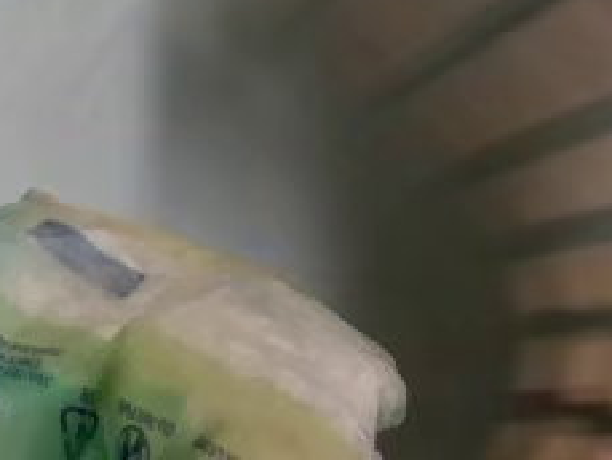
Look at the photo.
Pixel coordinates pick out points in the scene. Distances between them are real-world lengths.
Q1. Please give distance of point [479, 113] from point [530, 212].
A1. 0.037 metres

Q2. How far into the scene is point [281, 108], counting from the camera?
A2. 0.311 metres

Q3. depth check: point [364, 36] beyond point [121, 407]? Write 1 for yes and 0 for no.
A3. 1

